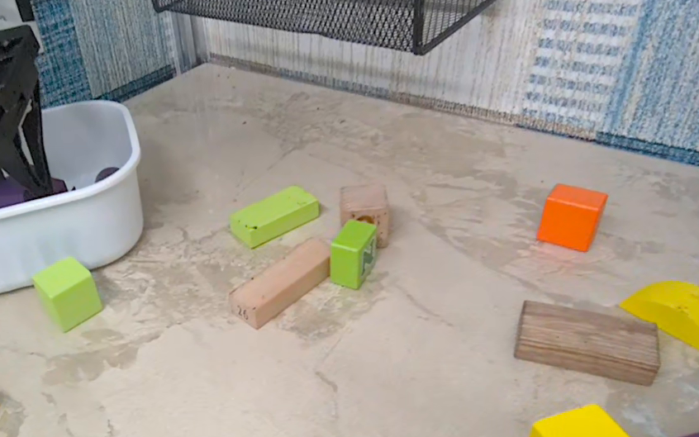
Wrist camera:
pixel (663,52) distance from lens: 20.1 inches.
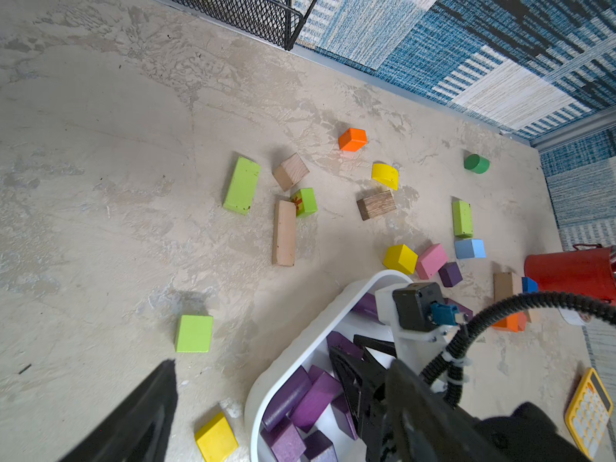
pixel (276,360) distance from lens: 11.1 inches.
